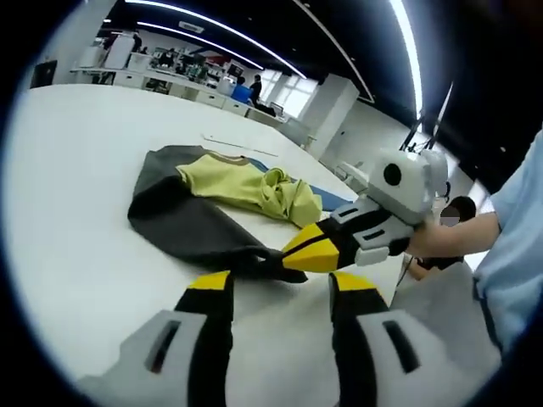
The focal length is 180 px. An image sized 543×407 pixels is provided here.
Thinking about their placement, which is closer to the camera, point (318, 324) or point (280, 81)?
point (318, 324)

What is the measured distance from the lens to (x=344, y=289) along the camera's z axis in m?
0.088

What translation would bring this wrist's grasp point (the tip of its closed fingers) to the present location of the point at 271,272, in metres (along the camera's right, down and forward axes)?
(-0.006, 0.025, 0.053)

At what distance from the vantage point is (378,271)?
0.330 meters

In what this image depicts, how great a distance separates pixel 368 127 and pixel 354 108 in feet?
2.452

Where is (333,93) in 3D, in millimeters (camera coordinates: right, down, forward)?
(1331, -2638, 3719)

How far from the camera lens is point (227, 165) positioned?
0.351 metres

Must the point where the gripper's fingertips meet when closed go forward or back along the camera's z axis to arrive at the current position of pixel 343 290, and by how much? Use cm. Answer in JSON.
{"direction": "back", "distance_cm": 3.7}

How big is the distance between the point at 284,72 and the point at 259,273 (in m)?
7.037

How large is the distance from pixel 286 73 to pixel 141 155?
269.42 inches

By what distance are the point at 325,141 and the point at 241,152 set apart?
431.8 centimetres

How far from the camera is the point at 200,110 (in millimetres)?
690

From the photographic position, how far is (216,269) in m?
0.174

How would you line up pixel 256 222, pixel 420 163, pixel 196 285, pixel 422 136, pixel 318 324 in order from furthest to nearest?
pixel 422 136
pixel 256 222
pixel 318 324
pixel 420 163
pixel 196 285

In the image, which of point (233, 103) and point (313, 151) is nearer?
point (233, 103)

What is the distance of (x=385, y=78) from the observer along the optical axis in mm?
2550

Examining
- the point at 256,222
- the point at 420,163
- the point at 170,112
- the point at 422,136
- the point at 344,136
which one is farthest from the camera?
the point at 344,136

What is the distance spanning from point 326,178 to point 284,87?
605.5 centimetres

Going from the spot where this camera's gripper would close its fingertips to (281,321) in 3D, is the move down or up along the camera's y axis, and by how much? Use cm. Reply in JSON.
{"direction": "down", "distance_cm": 7.4}

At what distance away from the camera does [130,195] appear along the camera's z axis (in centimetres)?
17.2

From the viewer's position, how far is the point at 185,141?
1.219ft

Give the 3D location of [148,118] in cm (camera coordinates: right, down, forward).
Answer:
(-37.3, -23.4, 36.8)

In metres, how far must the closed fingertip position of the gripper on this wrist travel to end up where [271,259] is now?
0.046

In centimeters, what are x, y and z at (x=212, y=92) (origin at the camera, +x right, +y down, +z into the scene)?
(-87.3, -141.2, 192.6)

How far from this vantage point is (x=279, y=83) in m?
5.511

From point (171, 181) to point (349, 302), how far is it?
0.230 m

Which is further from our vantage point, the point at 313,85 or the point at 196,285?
the point at 313,85
